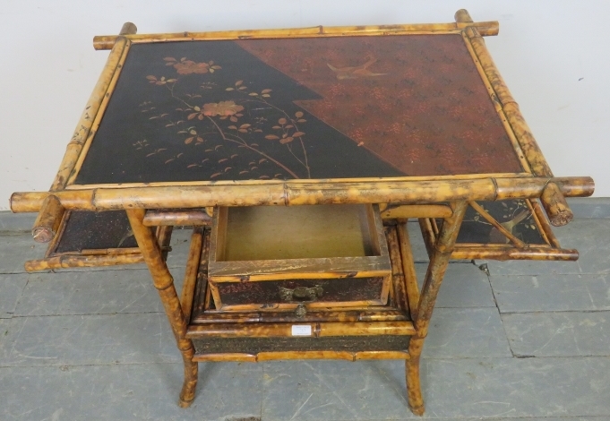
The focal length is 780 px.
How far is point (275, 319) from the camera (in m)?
1.29
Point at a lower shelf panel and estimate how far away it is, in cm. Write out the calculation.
Pixel: (302, 347)
Edge pixels: (196, 349), (408, 347)
Apparent span = √((408 − 196)² + (349 − 347)²) = 212 px
True span ≈ 36.6 cm
Depth = focal length × true span / apparent span = 780 × 36.6 / 212 = 134.7 cm
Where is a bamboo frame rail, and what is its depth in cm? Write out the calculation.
Pixel: (302, 194)
Edge pixels: (11, 199), (593, 185)
Apparent span = √((593 − 11)² + (199 − 185)²) = 582 px
True span ≈ 79.0 cm
Depth = focal length × true span / apparent span = 780 × 79.0 / 582 = 105.9 cm
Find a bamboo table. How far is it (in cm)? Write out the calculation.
Pixel: (311, 153)
Edge pixels: (15, 193), (588, 184)
Apparent span = √((588 − 15)² + (193 − 184)²) = 573 px
True span ≈ 88.4 cm
Depth = focal length × true span / apparent span = 780 × 88.4 / 573 = 120.3 cm
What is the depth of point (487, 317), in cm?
158.6
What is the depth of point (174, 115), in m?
1.20
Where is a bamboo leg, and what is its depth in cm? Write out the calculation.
Pixel: (430, 300)
Edge pixels: (410, 408), (453, 203)
Apparent span = √((453 − 410)² + (408 − 203)²) = 209 px
True span ≈ 33.3 cm
Depth = focal length × true span / apparent span = 780 × 33.3 / 209 = 124.3 cm
